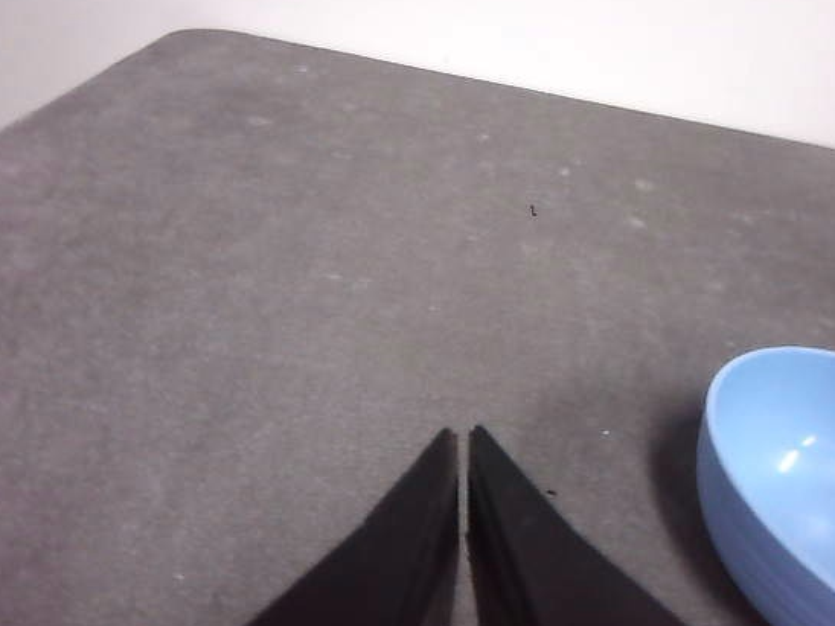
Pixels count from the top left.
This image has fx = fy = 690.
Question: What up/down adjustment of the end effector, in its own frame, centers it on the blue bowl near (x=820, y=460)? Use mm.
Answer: down: 102

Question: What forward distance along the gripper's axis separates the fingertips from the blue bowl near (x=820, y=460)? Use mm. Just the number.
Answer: 143

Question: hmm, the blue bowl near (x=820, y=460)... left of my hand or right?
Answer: right

